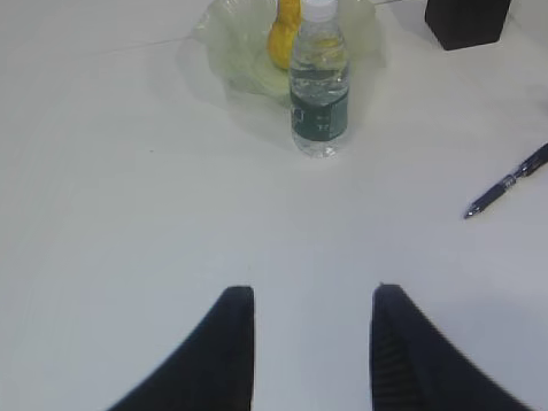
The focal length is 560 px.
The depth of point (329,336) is 0.478 m.
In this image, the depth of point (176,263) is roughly 0.531 m.
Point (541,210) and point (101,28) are 0.589 m apart.
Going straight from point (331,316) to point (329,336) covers 0.018 m.
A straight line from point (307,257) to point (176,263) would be 0.121 m long.
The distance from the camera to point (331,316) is 0.488 m.
